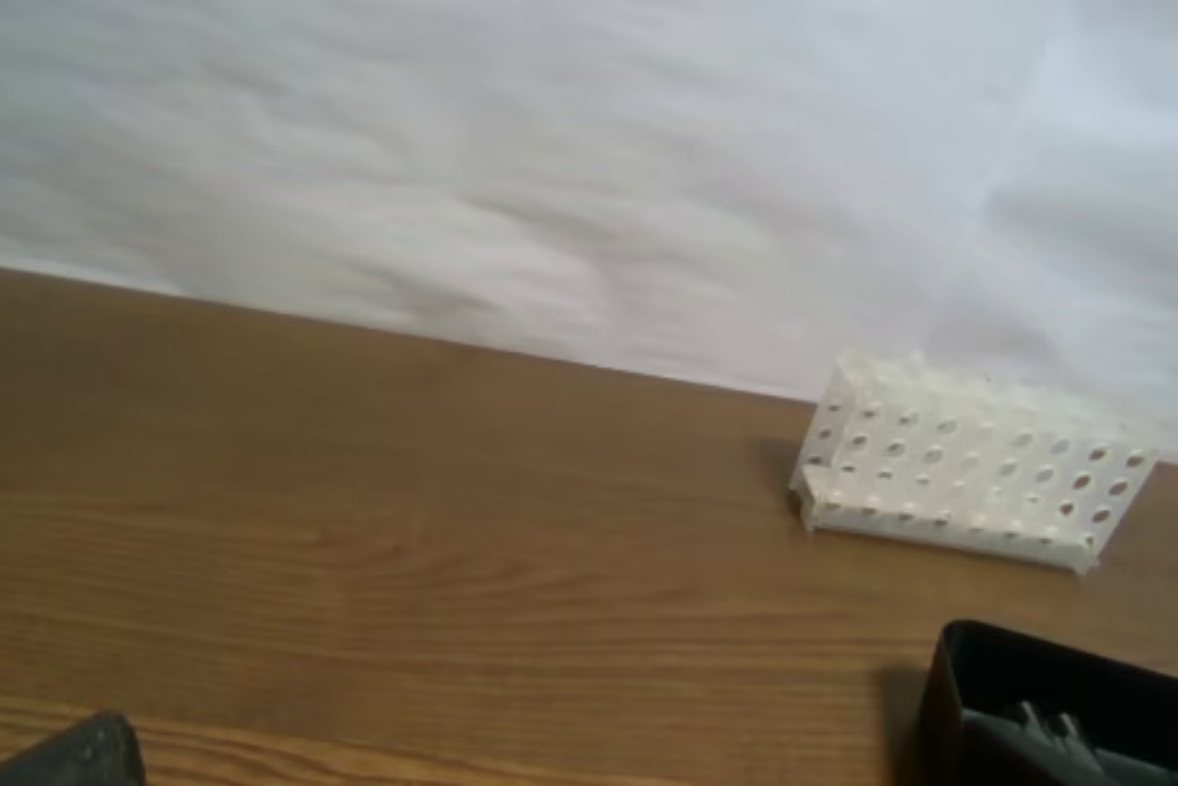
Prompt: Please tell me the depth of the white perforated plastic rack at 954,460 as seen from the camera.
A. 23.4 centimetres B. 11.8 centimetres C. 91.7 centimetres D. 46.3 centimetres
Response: D.

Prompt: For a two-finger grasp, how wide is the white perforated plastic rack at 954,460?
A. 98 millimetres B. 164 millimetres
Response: A.

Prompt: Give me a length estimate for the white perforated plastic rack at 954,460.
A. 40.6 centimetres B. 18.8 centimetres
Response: B.

